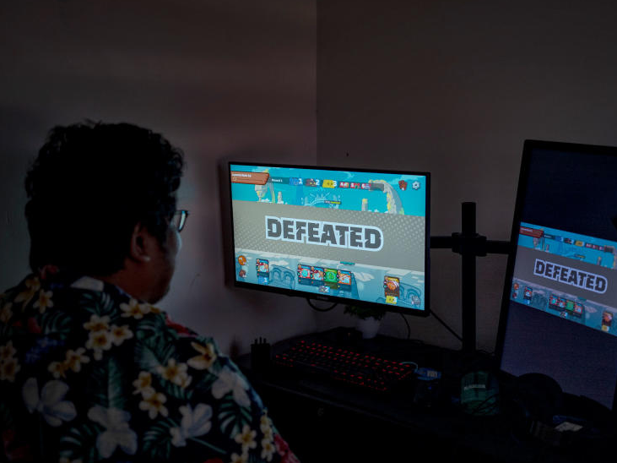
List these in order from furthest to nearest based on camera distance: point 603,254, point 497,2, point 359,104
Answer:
point 359,104, point 497,2, point 603,254

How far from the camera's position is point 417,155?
214 cm

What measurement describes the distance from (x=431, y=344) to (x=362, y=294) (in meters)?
0.38

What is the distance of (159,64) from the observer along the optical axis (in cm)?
189

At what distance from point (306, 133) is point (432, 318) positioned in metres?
0.75

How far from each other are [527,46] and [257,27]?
800 mm

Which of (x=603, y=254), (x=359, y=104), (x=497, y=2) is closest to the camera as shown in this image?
(x=603, y=254)

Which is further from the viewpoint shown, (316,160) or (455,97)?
(316,160)

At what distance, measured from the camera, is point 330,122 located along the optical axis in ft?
7.64

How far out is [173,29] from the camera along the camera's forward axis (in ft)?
6.27

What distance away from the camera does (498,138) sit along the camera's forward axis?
1.95 metres

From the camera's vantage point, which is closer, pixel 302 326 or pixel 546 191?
pixel 546 191

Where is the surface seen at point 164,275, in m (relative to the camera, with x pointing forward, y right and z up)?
(1.31, -0.28, -0.08)

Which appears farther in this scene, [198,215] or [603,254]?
[198,215]

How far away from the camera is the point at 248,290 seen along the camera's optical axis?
7.23 ft

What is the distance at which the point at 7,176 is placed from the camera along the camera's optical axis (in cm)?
164

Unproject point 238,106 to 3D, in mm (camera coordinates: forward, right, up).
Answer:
(2094, -214, 382)

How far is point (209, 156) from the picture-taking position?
2.04m

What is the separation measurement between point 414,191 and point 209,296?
729 mm

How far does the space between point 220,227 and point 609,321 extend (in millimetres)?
1150

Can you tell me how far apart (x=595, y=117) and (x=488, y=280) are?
1.81 feet

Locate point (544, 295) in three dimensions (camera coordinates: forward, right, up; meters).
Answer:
(1.60, 0.55, -0.15)

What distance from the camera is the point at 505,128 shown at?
6.33 feet
